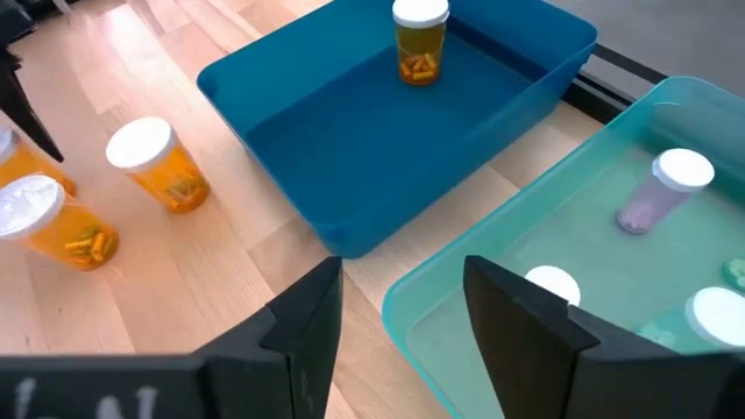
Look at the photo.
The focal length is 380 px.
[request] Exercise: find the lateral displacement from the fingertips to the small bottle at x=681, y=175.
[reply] 16.3 cm to the right
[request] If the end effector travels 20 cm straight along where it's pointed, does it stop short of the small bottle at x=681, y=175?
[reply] nope
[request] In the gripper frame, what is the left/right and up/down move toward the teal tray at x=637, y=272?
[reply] 16.2 cm to the right, then 6.9 cm down
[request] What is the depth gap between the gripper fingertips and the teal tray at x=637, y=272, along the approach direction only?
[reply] ~12.0 cm
